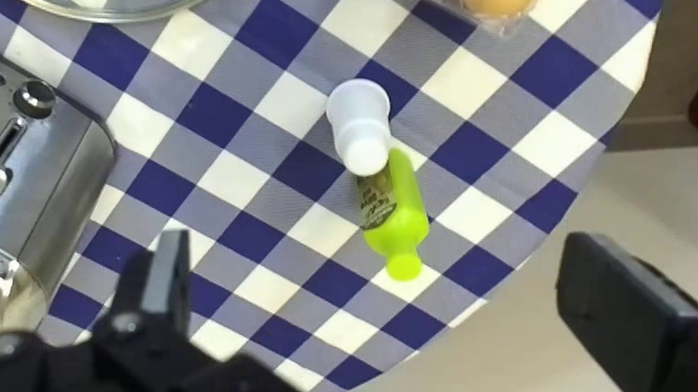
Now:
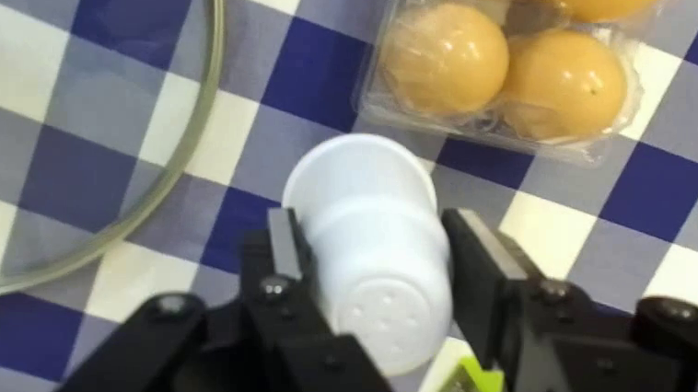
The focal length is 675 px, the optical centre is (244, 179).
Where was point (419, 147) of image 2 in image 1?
[401, 0]
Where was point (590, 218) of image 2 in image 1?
[503, 77]
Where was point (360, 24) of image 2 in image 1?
out of view
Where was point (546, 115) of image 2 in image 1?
out of view
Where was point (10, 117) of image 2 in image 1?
out of view
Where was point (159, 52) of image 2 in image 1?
out of view
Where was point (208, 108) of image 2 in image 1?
out of view
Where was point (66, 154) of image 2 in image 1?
out of view
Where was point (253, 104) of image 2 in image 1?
out of view
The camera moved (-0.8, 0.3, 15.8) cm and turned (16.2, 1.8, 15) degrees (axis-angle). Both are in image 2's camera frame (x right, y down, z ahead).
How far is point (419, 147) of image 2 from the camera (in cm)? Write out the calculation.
Same point in image 1: (401, 0)
Lens distortion: small
With the camera's turn undone = (401, 0) rotated by (-16.2, -1.8, -15) degrees = (348, 163)
Shift in x = 348 - 419 = -71 px
Pixels from centre = 348 - 244 = 104 px
Depth = (focal length × move right - pixels from centre × move ahead) / shift = (675 × (-0.8) - 104 × 15.8) / (-71) = (-540 - 1643.2) / (-71) = -2183.2 / (-71) = 30.7 cm
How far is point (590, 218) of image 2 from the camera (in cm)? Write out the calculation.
Same point in image 1: (503, 77)
Lens distortion: small
With the camera's turn undone = (503, 77) rotated by (-16.2, -1.8, -15) degrees = (466, 208)
Shift in x = 466 - 590 = -124 px
Pixels from centre = 466 - 244 = 222 px
Depth = (focal length × move right - pixels from centre × move ahead) / shift = (675 × (-0.8) - 222 × 15.8) / (-124) = (-540 - 3507.6) / (-124) = -4047.6 / (-124) = 32.6 cm
